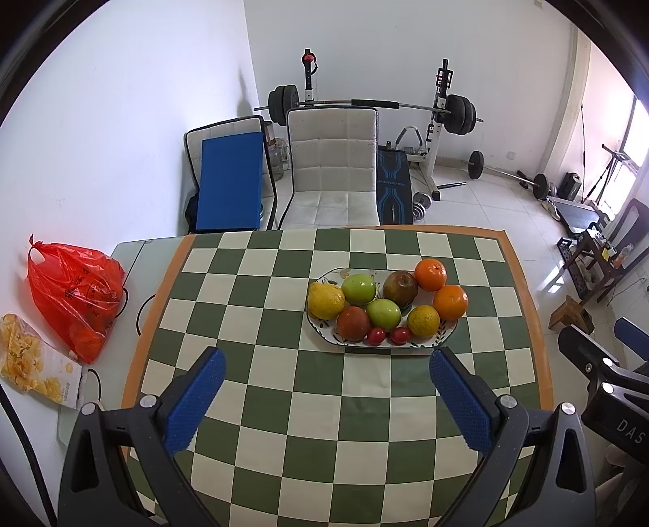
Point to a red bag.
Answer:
(73, 296)

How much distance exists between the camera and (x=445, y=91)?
129.9 cm

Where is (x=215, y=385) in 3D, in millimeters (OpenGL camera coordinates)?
(-50, -49, -97)

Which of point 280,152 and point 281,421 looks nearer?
point 281,421

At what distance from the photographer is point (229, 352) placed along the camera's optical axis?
415 millimetres

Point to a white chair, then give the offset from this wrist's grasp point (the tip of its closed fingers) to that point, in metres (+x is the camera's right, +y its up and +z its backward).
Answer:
[333,170], offset (0.032, 0.524, -0.958)

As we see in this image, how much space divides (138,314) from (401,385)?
1.932ft

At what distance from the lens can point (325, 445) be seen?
319 millimetres

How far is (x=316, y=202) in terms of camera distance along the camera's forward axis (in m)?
1.119

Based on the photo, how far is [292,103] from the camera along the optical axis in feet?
4.581

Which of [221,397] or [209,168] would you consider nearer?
[221,397]

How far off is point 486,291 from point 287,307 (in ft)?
1.388

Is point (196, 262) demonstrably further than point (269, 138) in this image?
No

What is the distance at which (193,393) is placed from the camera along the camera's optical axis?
7.7 centimetres

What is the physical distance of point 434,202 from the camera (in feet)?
5.783

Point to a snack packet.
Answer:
(37, 367)

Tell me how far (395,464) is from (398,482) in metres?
0.033

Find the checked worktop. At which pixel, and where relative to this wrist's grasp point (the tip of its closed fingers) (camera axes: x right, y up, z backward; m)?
(284, 405), offset (-0.067, -0.175, -0.229)

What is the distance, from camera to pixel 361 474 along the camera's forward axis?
0.937 feet

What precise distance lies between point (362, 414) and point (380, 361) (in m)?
0.095

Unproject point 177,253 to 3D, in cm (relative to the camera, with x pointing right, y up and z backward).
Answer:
(-39.1, 5.7, -56.8)
